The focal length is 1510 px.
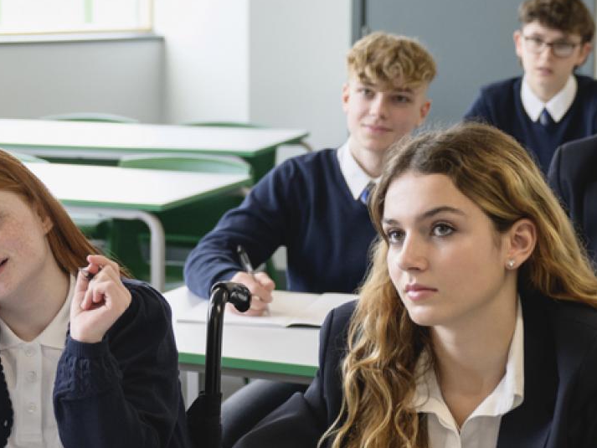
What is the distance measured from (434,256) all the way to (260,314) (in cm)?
118

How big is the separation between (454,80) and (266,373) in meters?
3.98

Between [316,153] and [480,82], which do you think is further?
[480,82]

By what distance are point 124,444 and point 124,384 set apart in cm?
10

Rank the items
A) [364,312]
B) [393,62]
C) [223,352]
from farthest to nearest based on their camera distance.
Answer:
[393,62], [223,352], [364,312]

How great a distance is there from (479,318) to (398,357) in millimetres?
111

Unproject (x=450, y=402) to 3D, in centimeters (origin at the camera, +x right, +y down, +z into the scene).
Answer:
(19, 22, 189)

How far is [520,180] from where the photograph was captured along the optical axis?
191 centimetres

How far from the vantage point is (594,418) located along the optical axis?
5.88 ft

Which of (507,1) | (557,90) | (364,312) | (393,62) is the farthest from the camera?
(507,1)

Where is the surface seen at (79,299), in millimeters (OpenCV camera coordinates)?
(-303, 105, 2082)

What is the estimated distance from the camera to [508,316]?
188 cm

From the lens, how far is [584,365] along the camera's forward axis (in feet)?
5.88

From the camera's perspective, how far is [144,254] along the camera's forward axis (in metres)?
4.85

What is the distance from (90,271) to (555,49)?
2423 mm

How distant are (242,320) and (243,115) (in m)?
4.16

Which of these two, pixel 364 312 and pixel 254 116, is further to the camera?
pixel 254 116

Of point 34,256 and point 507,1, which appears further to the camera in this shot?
point 507,1

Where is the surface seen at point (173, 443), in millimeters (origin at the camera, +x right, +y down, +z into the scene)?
(-180, 316, 2169)

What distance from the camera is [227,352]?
8.82ft

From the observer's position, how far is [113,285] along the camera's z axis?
6.73 ft

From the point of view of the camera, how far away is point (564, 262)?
190 centimetres

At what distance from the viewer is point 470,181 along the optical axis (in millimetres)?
1889
